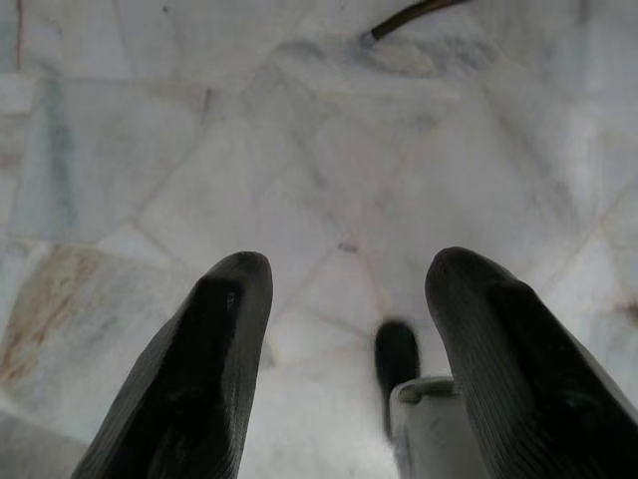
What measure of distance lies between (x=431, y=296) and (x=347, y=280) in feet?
1.92

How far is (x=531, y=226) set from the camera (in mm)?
675

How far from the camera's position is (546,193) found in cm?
68.0

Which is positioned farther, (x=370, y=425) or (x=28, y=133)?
(x=28, y=133)

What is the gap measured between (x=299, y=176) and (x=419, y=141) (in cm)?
21.9

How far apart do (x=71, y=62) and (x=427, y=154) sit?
2.502ft

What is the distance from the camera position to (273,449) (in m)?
0.66

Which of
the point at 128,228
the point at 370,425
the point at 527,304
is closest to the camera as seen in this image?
the point at 527,304

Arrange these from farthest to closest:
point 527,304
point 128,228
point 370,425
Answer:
point 128,228, point 370,425, point 527,304

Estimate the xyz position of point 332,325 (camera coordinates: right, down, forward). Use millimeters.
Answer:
(18, 146, 680)

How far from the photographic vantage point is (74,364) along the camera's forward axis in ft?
2.35

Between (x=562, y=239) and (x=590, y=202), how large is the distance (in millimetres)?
80

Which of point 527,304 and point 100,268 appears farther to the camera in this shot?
point 100,268

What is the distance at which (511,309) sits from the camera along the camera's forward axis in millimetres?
68

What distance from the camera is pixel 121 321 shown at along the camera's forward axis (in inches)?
28.30

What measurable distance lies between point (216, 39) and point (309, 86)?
23.8cm

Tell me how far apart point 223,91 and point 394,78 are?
1.073 feet

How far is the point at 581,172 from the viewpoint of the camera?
26.79 inches

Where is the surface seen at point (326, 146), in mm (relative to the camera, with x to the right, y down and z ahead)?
(8, -165, 723)

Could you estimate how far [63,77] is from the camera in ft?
2.78

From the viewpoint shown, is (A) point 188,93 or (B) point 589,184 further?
(A) point 188,93

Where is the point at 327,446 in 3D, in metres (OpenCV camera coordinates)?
(0.009, 0.339, 0.657)

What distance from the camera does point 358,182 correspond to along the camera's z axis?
0.71 metres
